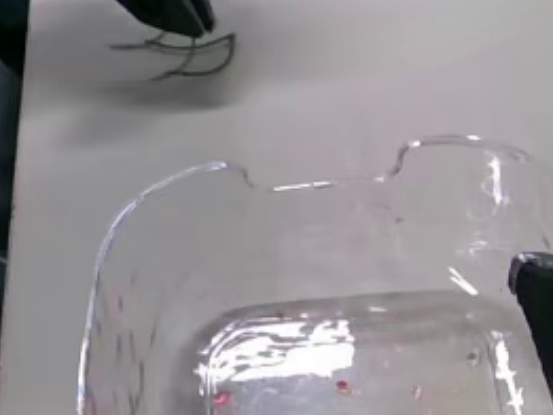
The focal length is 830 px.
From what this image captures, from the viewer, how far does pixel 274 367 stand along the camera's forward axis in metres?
0.319

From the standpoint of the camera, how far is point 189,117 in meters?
0.407

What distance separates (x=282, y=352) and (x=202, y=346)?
1.27 inches

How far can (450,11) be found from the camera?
427 mm

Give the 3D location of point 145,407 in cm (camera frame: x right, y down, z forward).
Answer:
(-5.1, 7.7, 31.5)

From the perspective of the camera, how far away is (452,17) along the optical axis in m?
0.423

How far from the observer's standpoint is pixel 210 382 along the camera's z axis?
0.319 meters

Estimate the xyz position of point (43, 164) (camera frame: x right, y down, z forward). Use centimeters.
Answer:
(-11.7, -2.2, 40.6)

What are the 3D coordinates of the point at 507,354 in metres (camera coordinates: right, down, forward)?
(0.081, 0.053, 0.310)

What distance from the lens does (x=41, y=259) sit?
1.209 feet

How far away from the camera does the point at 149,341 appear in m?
0.333

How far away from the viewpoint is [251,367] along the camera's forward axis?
321mm

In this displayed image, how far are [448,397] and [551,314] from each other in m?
0.212

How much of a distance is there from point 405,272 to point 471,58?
0.407 ft

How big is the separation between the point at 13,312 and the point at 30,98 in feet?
0.439

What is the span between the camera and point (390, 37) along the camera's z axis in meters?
0.422

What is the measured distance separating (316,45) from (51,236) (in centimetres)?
16.3
